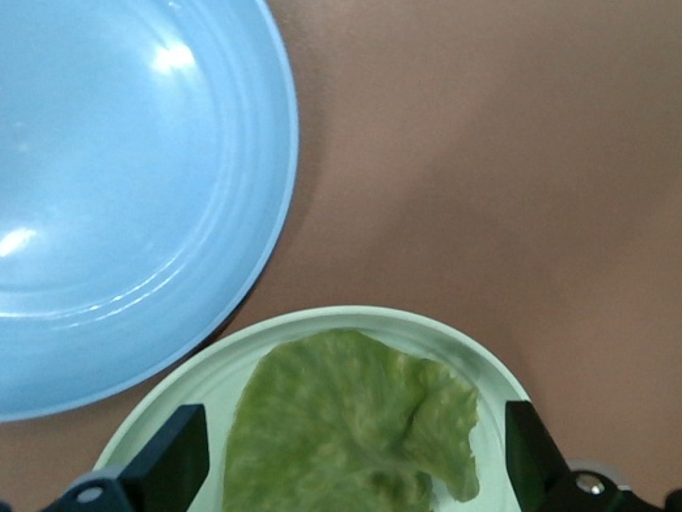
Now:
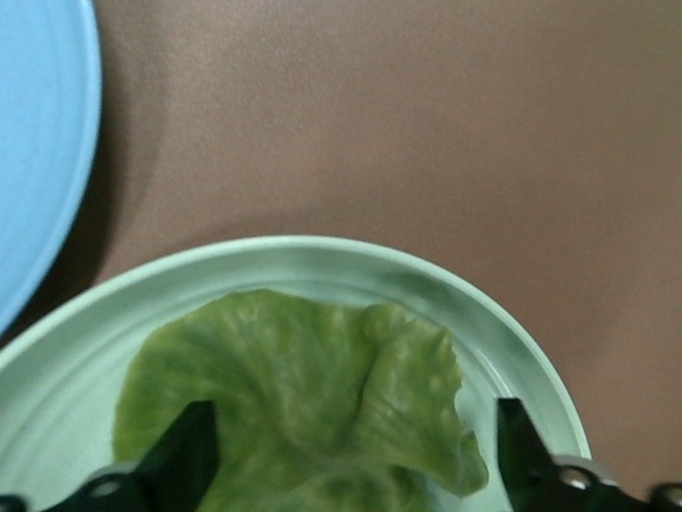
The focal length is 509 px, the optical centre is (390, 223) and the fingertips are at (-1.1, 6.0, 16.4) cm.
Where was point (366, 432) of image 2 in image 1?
[411, 447]
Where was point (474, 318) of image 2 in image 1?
[492, 377]
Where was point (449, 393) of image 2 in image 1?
[467, 430]
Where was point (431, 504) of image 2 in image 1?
[432, 502]
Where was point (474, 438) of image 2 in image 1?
[474, 461]
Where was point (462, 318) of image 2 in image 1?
[483, 376]
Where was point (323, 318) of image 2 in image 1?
[390, 359]
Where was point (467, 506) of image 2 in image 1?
[458, 508]
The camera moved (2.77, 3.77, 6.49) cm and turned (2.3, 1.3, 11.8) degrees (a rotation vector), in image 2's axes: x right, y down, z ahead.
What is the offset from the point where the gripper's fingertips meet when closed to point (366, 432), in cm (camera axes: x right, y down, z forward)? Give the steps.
Match in image 1: (411, 447)
Lens distortion: small
Corrected for the turn = (411, 447) rotated by (-2.3, -1.3, -11.8) degrees = (448, 463)
Parallax in x = 448 - 366 = 82 px
Pixels from centre = 448 - 390 = 58 px
Depth = (focal length · move right - pixels from centre · move ahead) / parallax = (509 · 2.77 - 58 · 6.49) / 82 = (1409.93 - 376.42) / 82 = 1033.51 / 82 = 12.6 cm
Right of the camera = (x - centre x) · depth / focal length = (366 - 390) · 12.6 / 509 = -0.6 cm
Down from the camera = (y - centre y) · depth / focal length = (432 - 223) · 12.6 / 509 = 5.2 cm
From the fingertips = (right, down, depth) - fingertips = (-0.6, 5.2, 12.6) - (-1.1, 6.0, 16.4) = (0.5, -0.8, -3.8) cm
Would closing now pinch that exact spot? maybe
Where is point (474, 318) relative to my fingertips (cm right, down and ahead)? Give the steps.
Match in image 1: (492, 377)
Lens distortion: small
Corrected for the turn = (492, 377) rotated by (-2.3, -1.3, -11.8) degrees = (513, 375)
Parallax in y = 375 - 318 = 57 px
Pixels from centre = 375 - 223 = 152 px
Depth = (focal length · move down - pixels from centre · move ahead) / parallax = (509 · 3.77 - 152 · 6.49) / 57 = (1918.93 - 986.48) / 57 = 932.45 / 57 = 16.4 cm
Right of the camera = (x - centre x) · depth / focal length = (474 - 390) · 16.4 / 509 = 2.7 cm
Down from the camera = (y - centre y) · depth / focal length = (318 - 223) · 16.4 / 509 = 3.1 cm
From the fingertips = (right, down, depth) - fingertips = (2.7, 3.1, 16.4) - (-1.1, 6.0, 16.4) = (3.8, -2.9, 0.0) cm
Would closing now pinch that exact spot? no
